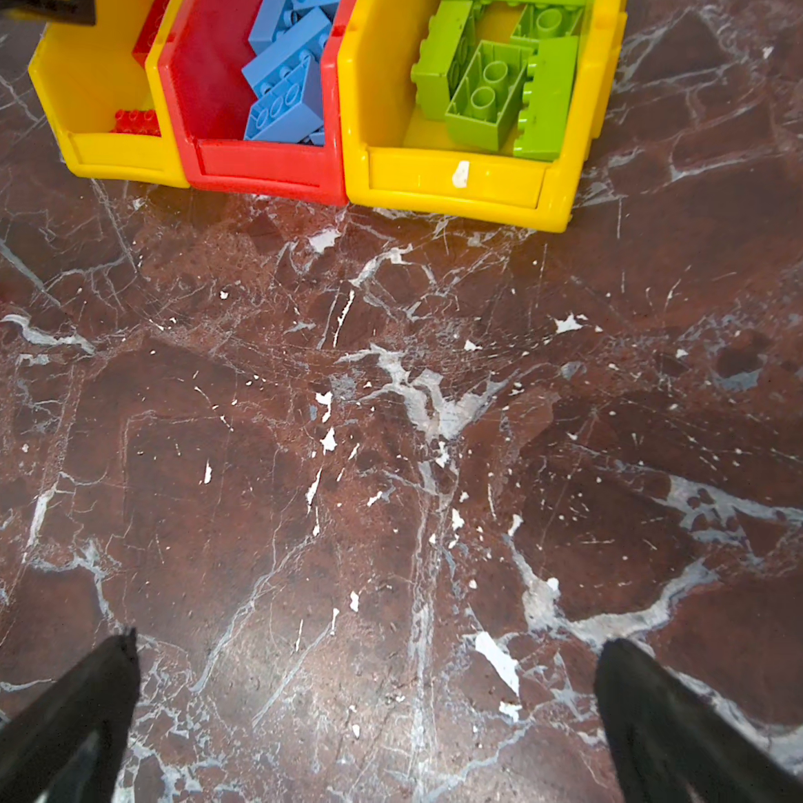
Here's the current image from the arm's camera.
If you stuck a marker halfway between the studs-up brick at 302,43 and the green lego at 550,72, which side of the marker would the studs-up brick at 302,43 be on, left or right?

left

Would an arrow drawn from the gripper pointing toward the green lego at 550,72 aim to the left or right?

right

